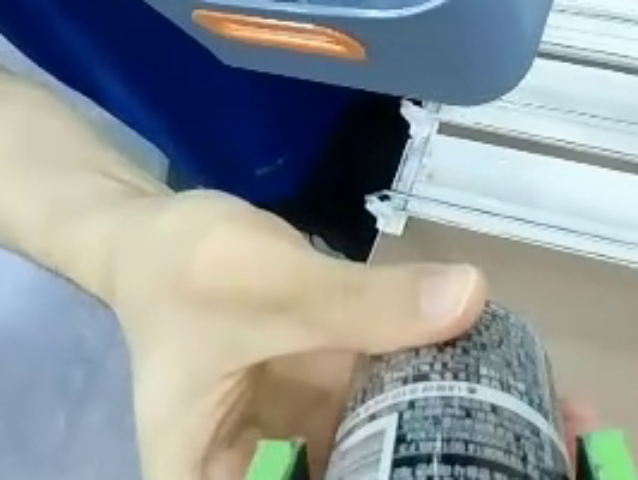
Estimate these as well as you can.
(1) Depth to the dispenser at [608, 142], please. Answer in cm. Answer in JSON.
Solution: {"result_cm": 59}
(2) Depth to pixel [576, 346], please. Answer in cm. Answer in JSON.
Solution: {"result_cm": 56}
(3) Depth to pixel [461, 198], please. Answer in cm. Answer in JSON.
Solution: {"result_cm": 62}
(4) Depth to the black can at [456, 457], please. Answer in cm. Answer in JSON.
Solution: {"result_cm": 13}
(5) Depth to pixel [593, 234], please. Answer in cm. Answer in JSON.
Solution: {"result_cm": 57}
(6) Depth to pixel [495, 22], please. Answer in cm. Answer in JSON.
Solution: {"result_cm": 32}
